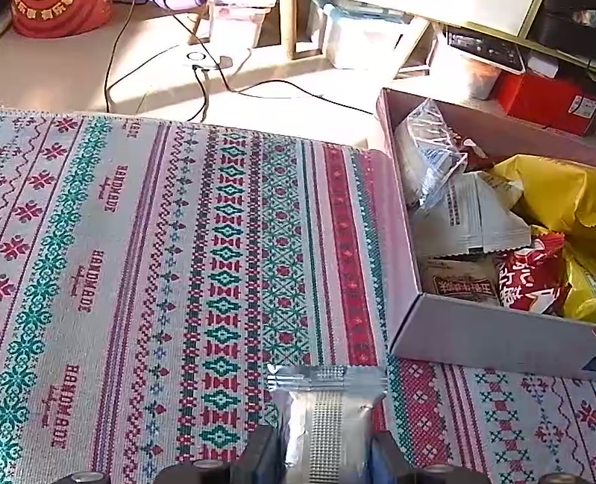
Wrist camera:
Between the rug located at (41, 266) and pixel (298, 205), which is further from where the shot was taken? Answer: pixel (298, 205)
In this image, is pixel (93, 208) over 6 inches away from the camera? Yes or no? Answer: yes
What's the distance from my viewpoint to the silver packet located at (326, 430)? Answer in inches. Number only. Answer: 5.6
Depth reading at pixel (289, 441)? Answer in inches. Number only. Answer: 5.6
